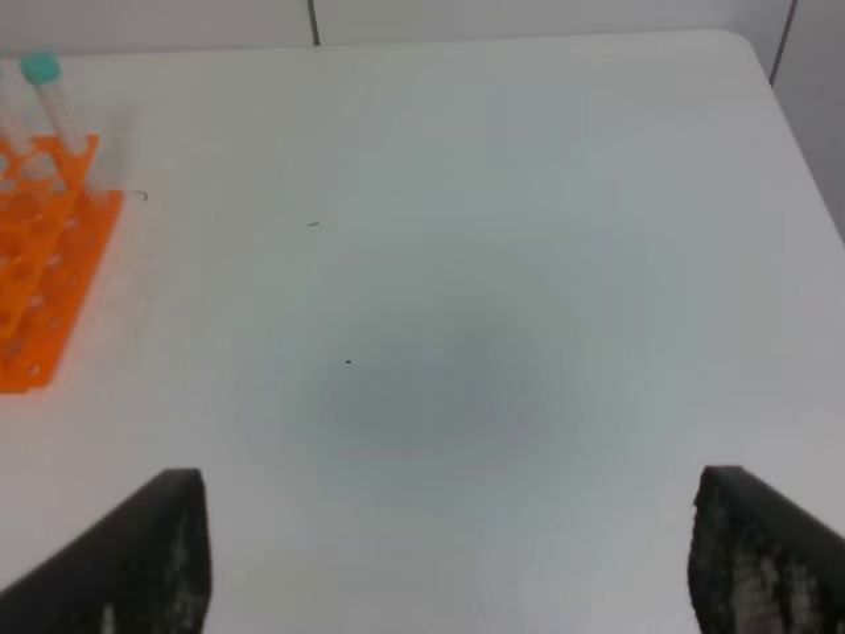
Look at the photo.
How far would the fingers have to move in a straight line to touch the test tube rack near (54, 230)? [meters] 0.427
